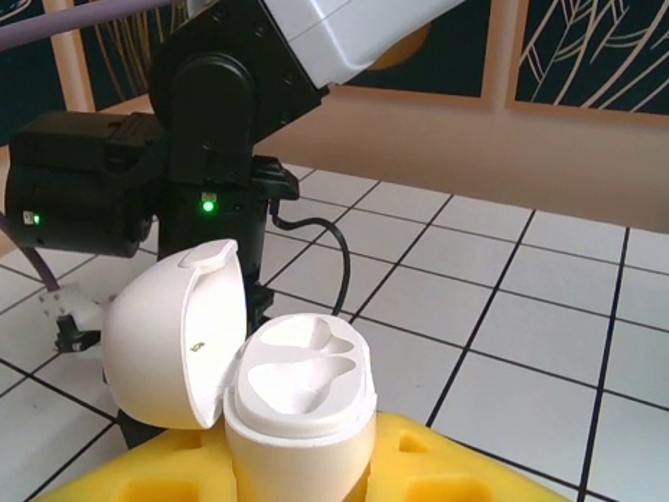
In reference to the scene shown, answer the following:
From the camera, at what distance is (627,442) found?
0.400m

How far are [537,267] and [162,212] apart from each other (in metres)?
0.427

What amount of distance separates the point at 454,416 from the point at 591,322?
0.178 meters

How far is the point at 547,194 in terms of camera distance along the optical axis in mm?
759

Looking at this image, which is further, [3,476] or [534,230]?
[534,230]

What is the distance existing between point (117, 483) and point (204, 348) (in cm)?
2.2

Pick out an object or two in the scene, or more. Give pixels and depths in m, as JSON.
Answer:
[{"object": "open charging case", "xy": [297, 398], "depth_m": 0.079}]

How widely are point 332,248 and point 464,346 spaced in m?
0.198

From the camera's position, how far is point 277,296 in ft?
1.790

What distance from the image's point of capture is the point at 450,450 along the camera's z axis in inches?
3.19

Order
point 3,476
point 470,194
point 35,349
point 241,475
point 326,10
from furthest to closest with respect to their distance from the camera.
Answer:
1. point 470,194
2. point 35,349
3. point 3,476
4. point 326,10
5. point 241,475

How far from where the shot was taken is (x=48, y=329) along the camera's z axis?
0.498 metres

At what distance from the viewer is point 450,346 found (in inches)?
19.06

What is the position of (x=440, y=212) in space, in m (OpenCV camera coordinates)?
(0.126, -0.046, 0.701)

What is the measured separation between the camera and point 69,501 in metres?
0.065

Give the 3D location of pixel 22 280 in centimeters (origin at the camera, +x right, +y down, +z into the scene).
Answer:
(-32.6, 3.1, 56.9)

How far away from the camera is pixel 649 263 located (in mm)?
600

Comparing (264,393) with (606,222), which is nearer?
(264,393)
